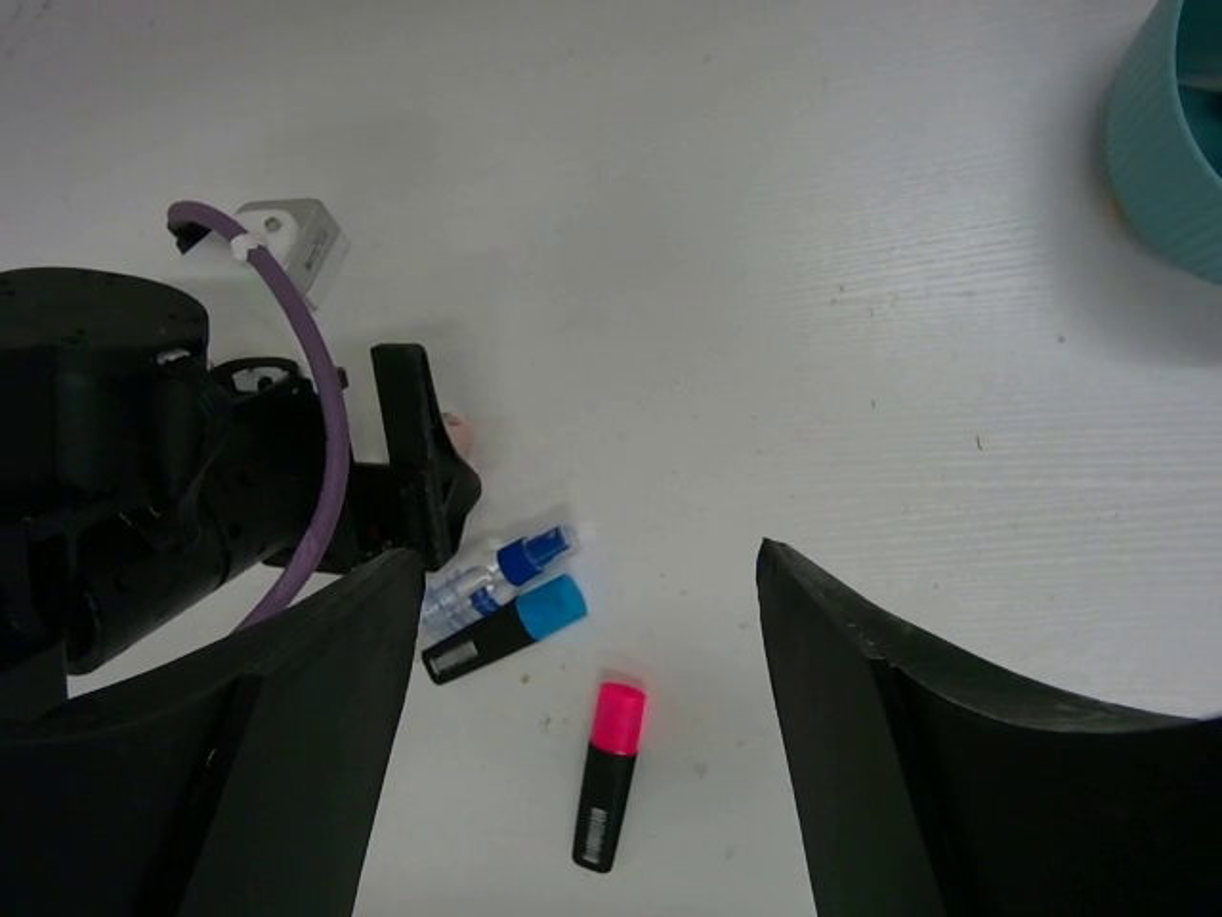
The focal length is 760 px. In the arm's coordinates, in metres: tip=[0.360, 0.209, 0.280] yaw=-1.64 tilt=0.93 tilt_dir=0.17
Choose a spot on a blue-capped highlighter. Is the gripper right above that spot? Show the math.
Blue-capped highlighter: at (548, 606)
Going straight down, the gripper lands at: (754, 511)
Error right in the picture ≈ -0.109 m
Error up in the picture ≈ -0.051 m
Picture right, in the arm's axes = (cos(yaw), sin(yaw)) = (cos(-1.64), sin(-1.64)) = (-0.069, -0.998)
Picture up, in the arm's axes = (-sin(yaw), cos(yaw)) = (0.998, -0.069)
Move = error right × picture right + error up × picture up = -0.109 × (-0.069, -0.998) + (-0.051) × (0.998, -0.069) = (-0.043, 0.112) m
New position = tip + move = (0.360, 0.209) + (-0.043, 0.112) = (0.317, 0.321) m
Distance to move = √((-0.043)² + 0.112²) = 0.120 m
Lined up (within 0.02 m)? 0.120 ≥ 0.02, so no
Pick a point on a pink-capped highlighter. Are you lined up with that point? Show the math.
Pink-capped highlighter: at (621, 702)
Going straight down, the gripper lands at: (754, 511)
Error right in the picture ≈ -0.070 m
Error up in the picture ≈ -0.100 m
Picture right, in the arm's axes = (cos(yaw), sin(yaw)) = (cos(-1.64), sin(-1.64)) = (-0.069, -0.998)
Picture up, in the arm's axes = (-sin(yaw), cos(yaw)) = (0.998, -0.069)
Move = error right × picture right + error up × picture up = -0.070 × (-0.069, -0.998) + (-0.100) × (0.998, -0.069) = (-0.095, 0.077) m
New position = tip + move = (0.360, 0.209) + (-0.095, 0.077) = (0.265, 0.286) m
Distance to move = √((-0.095)² + 0.077²) = 0.122 m
Lined up (within 0.02 m)? 0.122 ≥ 0.02, so no
